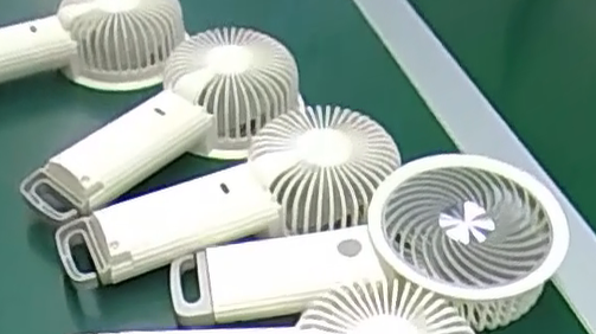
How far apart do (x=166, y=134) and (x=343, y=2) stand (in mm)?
254

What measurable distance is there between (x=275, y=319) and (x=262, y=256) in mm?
37

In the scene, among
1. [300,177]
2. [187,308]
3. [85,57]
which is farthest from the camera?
[85,57]

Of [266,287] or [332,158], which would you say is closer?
[266,287]

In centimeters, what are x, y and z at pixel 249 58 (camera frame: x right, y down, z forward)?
(-2.9, -6.5, 46.4)

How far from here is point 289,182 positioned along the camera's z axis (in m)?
0.398

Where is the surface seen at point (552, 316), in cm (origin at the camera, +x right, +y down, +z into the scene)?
(12.0, 7.1, 36.8)

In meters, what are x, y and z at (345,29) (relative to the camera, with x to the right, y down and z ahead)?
(0.041, -0.119, 0.675)

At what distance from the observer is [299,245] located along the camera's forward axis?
379 millimetres

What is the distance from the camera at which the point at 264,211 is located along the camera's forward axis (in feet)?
1.299

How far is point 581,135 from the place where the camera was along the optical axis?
5.007 feet

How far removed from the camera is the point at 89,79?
0.502 metres

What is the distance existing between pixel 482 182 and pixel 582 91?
1161 mm

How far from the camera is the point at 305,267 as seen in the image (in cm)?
36.9

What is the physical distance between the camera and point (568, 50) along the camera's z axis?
4.472ft

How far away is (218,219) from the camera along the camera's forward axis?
388 millimetres

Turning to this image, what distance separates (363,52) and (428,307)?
16.55 inches

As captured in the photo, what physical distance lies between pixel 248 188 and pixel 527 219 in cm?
13.8

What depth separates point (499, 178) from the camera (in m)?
0.400

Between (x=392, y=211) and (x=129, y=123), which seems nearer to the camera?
(x=392, y=211)

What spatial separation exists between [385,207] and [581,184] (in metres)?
1.338

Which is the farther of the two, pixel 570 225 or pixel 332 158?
pixel 332 158

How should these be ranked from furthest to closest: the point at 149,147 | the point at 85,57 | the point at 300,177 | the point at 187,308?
the point at 85,57, the point at 149,147, the point at 300,177, the point at 187,308
